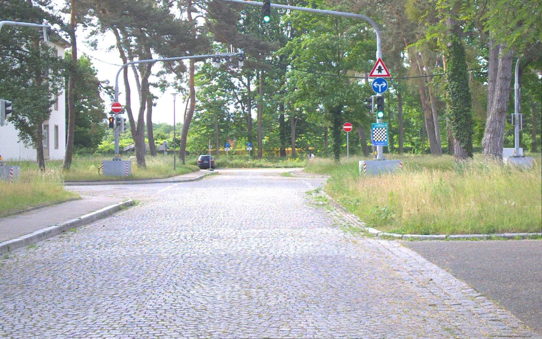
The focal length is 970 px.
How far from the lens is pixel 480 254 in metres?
14.3

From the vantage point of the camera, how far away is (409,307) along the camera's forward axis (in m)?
9.66

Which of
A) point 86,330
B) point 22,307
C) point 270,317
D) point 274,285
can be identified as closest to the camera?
point 86,330

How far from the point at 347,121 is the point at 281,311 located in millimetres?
58512

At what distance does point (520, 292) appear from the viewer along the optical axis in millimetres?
10444

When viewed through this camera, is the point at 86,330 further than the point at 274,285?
No

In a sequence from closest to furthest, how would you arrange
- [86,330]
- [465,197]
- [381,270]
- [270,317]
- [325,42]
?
[86,330]
[270,317]
[381,270]
[465,197]
[325,42]

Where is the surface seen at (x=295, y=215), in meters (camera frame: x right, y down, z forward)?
(0.61, 1.16, 22.79)

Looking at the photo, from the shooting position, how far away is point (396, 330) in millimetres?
8285

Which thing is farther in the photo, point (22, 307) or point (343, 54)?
point (343, 54)

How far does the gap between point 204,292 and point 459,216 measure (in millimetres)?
9284

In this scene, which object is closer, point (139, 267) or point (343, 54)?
point (139, 267)

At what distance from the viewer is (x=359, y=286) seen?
11.0m

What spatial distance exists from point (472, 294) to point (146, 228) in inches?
395

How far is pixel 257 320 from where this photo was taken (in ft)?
28.6

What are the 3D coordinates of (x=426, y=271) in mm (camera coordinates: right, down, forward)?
(2073, 1381, 12783)

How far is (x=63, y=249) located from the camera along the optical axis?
15.3 metres

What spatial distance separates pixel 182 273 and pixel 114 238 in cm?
581

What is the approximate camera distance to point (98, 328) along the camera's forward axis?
832 centimetres

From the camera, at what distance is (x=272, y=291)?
34.2 ft

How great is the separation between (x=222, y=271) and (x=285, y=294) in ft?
6.51

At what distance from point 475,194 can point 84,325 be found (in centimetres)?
1389

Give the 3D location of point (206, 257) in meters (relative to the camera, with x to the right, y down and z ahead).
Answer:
(-0.88, 1.27, 13.56)
